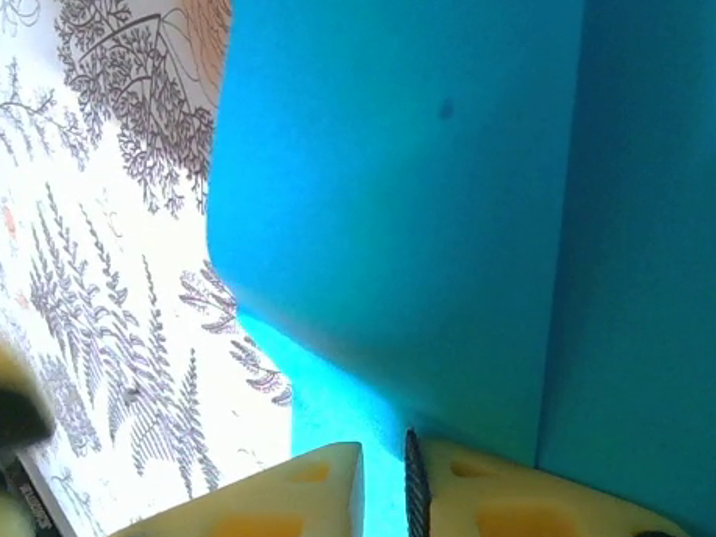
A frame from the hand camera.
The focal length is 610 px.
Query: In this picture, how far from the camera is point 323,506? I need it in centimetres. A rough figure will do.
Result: About 7 cm from the camera.
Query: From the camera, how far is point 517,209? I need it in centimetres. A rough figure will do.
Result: About 7 cm from the camera.
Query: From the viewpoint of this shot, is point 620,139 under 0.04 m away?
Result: No.
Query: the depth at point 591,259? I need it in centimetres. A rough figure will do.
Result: I'd say 6 cm.
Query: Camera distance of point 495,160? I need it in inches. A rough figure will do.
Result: Approximately 3 in.
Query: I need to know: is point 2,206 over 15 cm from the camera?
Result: Yes.
